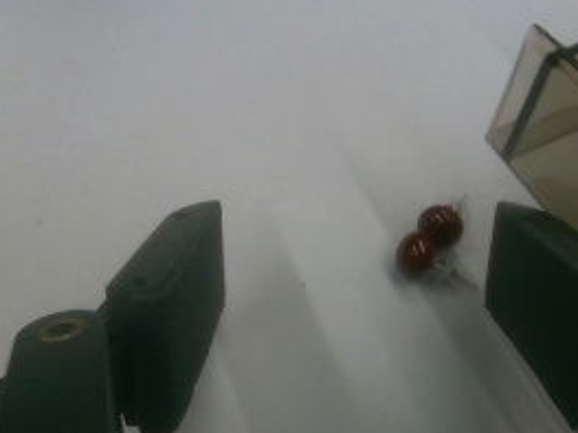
The estimated depth of pixel <412, 203> from the camera is 132 mm.
The picture puts pixel <80, 284> at a depth of 119 mm.
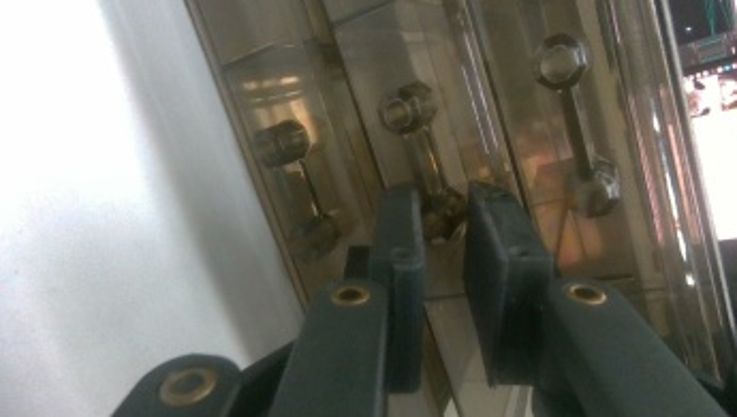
The estimated depth of pixel <409, 219> from the camera is 85 mm.
The picture puts pixel <246, 73> at a depth of 122 mm.
